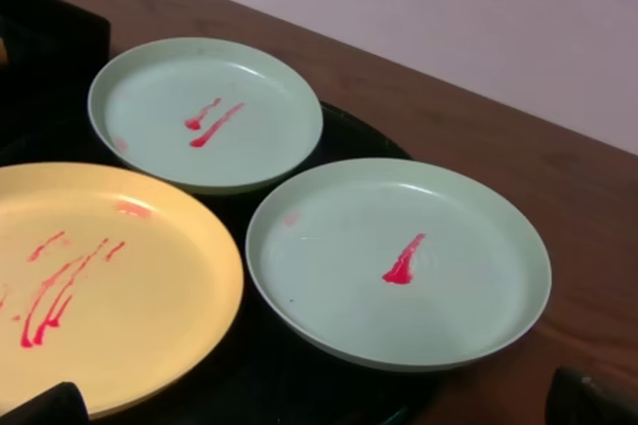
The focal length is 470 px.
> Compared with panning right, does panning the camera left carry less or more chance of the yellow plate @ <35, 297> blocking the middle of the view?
More.
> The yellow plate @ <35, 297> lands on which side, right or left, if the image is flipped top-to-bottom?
Left.
